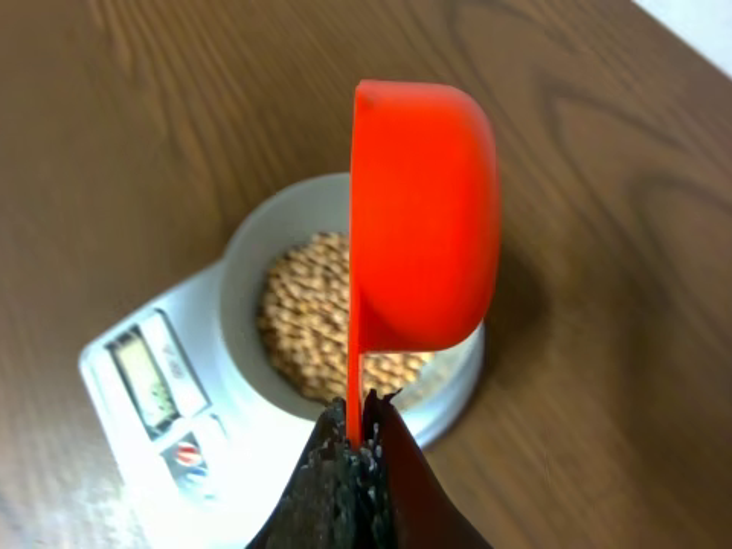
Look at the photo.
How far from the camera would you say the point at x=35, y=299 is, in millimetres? It's roughly 321 millimetres from the lens.
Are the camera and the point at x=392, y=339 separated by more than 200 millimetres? No.
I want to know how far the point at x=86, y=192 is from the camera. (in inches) It's roughly 13.7 inches from the lens.
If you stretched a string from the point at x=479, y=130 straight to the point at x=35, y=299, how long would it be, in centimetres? Around 33.4 centimetres.
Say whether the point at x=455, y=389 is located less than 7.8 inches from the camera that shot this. No.
